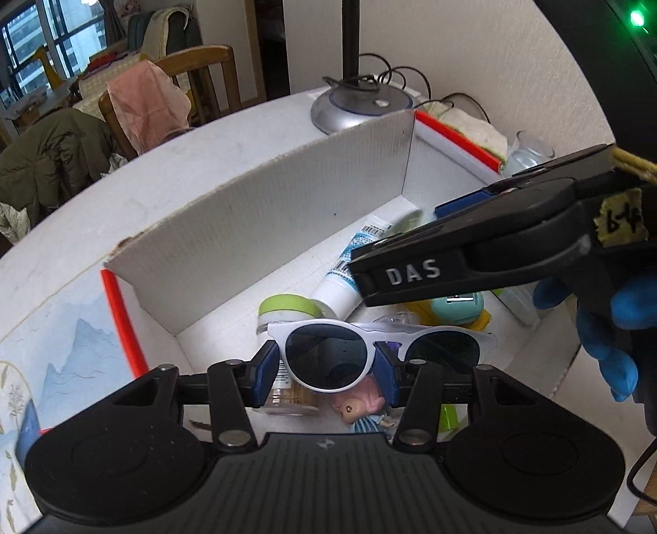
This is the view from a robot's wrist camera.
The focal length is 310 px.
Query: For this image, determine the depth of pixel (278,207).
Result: 9.0in or so.
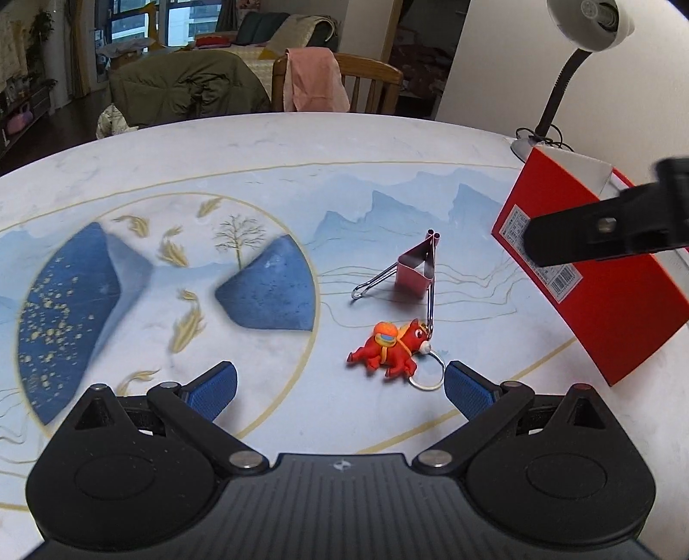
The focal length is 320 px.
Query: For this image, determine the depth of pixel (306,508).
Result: 1.8in or so.
